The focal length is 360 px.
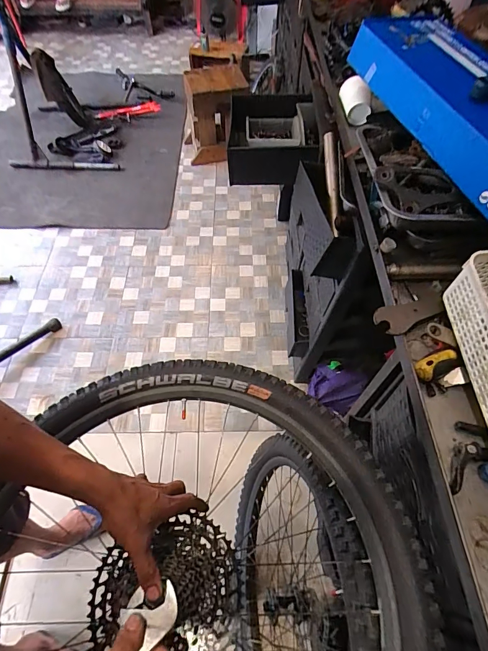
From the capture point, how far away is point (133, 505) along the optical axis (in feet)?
1.419

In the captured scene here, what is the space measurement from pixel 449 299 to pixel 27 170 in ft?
7.401

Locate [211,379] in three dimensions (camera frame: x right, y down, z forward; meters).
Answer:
(-0.058, 0.096, 0.643)

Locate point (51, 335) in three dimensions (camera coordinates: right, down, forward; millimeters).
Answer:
(-804, 40, 1496)

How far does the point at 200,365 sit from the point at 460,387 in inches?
16.21

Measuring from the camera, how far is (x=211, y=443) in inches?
50.14

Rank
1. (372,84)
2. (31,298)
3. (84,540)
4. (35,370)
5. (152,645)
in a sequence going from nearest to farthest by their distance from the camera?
1. (152,645)
2. (372,84)
3. (84,540)
4. (35,370)
5. (31,298)

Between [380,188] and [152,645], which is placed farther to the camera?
[380,188]

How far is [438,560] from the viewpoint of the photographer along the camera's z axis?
1.493 feet

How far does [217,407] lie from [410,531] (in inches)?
34.24

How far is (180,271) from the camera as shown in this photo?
1.685 m

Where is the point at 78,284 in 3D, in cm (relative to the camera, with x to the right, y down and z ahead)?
(-75.8, -18.6, 164.4)

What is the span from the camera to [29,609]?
1.012 meters

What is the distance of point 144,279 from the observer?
1.675 metres

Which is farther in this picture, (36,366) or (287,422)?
(36,366)

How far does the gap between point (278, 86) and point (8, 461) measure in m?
2.227

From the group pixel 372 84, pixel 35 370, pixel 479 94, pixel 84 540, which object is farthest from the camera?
pixel 35 370

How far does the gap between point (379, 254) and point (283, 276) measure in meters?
1.087

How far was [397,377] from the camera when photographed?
598 millimetres

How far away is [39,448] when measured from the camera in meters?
0.387

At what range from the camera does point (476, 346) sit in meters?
0.433

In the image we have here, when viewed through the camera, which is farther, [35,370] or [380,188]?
[35,370]

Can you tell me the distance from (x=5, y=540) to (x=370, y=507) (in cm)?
73.8
